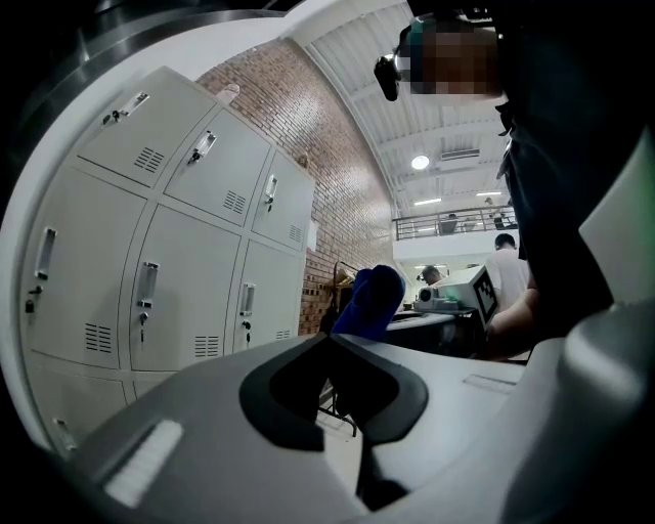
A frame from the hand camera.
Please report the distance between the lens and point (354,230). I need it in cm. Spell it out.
two hundred thirty centimetres

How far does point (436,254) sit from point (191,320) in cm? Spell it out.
five hundred seven centimetres

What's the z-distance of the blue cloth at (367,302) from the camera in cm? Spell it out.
eleven centimetres

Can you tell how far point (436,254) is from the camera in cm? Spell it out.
three hundred ninety-five centimetres

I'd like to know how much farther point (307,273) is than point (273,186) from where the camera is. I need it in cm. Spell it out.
seventy-seven centimetres

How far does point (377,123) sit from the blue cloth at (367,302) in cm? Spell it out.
five hundred two centimetres

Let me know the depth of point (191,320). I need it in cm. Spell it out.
thirty-one centimetres

